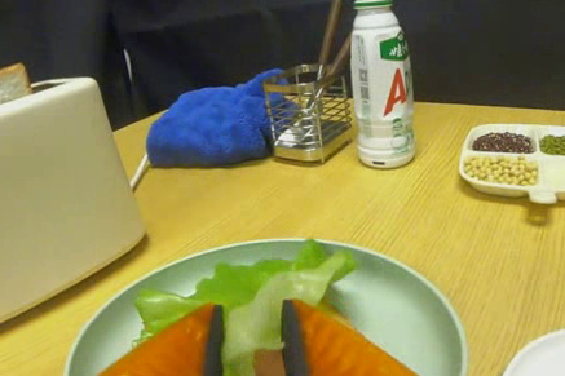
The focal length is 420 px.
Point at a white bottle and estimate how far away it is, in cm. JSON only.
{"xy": [380, 69], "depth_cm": 40.1}
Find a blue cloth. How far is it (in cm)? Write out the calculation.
Position in the image: (208, 133)
Opposite edges: (146, 143), (265, 113)
Size in pixels = sqrt((265 - 146)^2 + (143 - 113)^2) = 123 px
Real size: about 15.5 cm
Distance = focal length * real size / size in pixels = 420 * 15.5 / 123 = 52.9 cm
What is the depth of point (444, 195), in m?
0.360
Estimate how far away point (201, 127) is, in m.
0.509
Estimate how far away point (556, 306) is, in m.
0.194
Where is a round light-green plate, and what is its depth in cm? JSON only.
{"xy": [392, 304], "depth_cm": 21.7}
